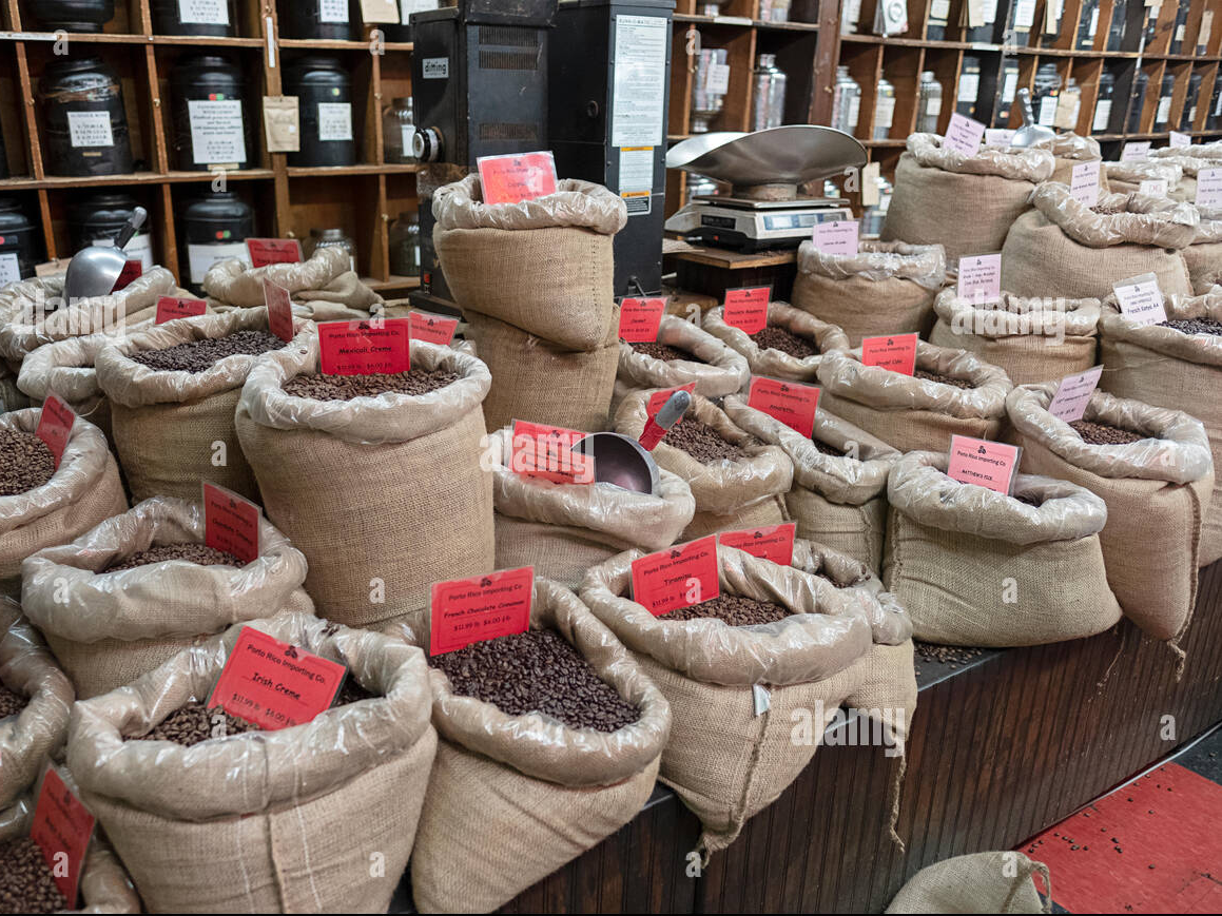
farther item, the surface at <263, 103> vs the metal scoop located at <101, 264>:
the surface at <263, 103>
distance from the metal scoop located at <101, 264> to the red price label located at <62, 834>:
1.17 m
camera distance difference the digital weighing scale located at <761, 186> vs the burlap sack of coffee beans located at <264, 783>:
1.38 m
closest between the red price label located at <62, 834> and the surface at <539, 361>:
the red price label located at <62, 834>
